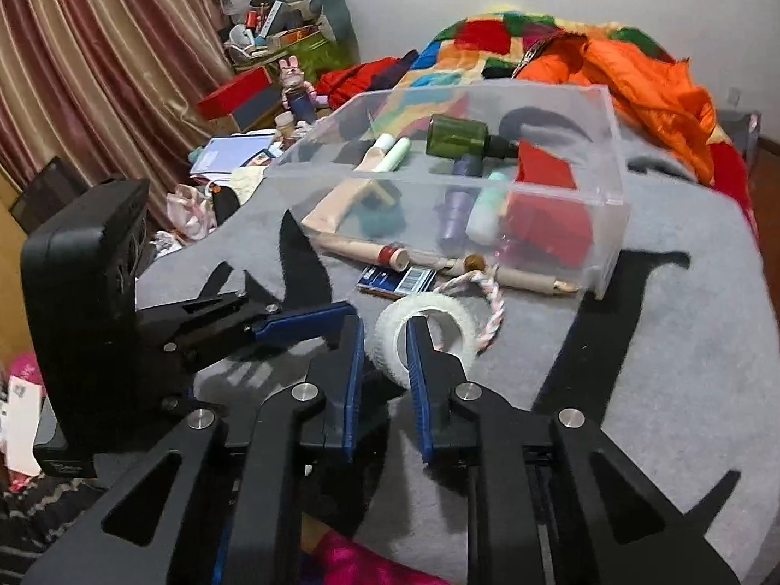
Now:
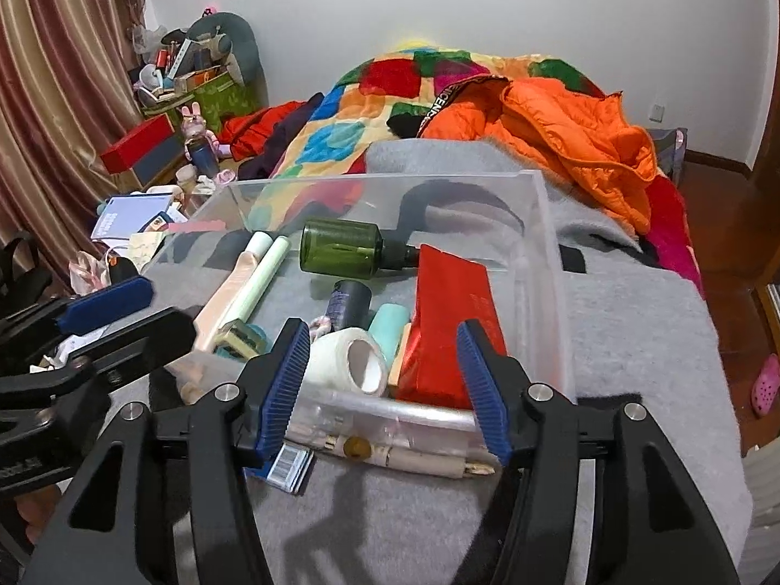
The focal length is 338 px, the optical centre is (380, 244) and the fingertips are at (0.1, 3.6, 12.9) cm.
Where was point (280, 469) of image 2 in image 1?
[407, 283]
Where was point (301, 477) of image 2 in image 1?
[424, 288]
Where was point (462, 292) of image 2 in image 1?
[552, 170]
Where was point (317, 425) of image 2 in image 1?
[439, 251]
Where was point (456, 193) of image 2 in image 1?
[545, 118]
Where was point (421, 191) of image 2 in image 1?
[517, 115]
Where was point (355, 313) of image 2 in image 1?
[472, 176]
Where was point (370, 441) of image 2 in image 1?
[484, 257]
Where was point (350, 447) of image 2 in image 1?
[468, 262]
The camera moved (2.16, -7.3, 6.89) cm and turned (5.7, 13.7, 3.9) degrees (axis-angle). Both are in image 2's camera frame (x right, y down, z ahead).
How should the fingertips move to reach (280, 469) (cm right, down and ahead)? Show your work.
In image 1: (407, 283)
Lens distortion: too large to triangulate
Depth: about 14.7 cm
Right of the camera: about -5.4 cm
Down from the camera: about 12.2 cm
From the fingertips = (right, down, depth) - fingertips = (-5.4, 12.2, 14.7) - (0.1, 3.6, 12.9) = (-5.5, 8.6, 1.8) cm
Is that point where the fingertips would close? no
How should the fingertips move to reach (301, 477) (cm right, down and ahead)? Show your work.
In image 1: (424, 288)
Lens distortion: too large to triangulate
Depth: about 14.4 cm
Right of the camera: about -4.2 cm
Down from the camera: about 12.3 cm
From the fingertips = (right, down, depth) - fingertips = (-4.2, 12.3, 14.4) - (0.1, 3.6, 12.9) = (-4.3, 8.7, 1.5) cm
Is that point where the fingertips would close? no
